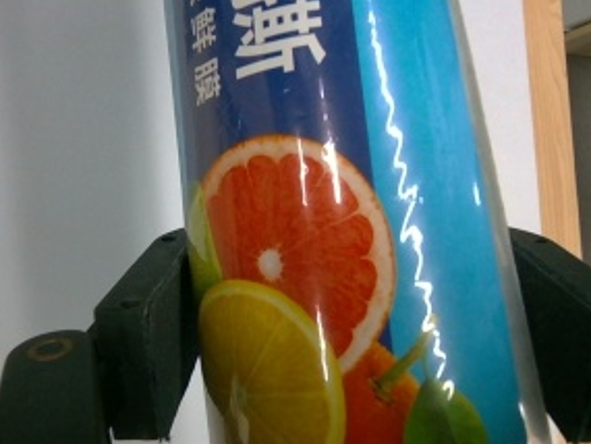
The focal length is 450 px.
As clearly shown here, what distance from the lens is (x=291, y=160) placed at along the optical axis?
68mm

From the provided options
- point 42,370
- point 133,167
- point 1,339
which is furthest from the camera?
point 133,167

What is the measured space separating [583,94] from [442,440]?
5.457 feet

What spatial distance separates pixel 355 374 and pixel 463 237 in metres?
0.026

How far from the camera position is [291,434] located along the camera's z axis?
66 mm

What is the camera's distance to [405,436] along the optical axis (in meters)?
0.064

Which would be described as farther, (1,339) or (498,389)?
(1,339)

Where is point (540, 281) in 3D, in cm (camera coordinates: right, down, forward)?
(4.4, 1.1, 7.9)

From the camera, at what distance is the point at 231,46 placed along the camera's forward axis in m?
0.072

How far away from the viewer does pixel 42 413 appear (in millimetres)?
54

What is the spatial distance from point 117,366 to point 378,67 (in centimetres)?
6.0

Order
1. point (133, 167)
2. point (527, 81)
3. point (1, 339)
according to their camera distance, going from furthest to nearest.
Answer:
1. point (527, 81)
2. point (133, 167)
3. point (1, 339)

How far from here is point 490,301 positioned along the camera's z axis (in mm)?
68

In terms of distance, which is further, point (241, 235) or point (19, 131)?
point (19, 131)

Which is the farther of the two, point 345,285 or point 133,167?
point 133,167

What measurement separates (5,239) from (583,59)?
168.0 cm

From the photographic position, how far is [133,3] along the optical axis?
0.760 ft

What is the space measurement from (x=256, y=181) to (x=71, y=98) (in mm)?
186

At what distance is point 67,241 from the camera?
0.213 m

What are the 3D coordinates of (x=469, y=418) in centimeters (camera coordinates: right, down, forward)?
(2.5, 2.9, 6.5)

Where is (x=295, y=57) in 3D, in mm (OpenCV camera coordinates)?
(0, -25, 69)

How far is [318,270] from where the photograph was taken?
2.58 inches
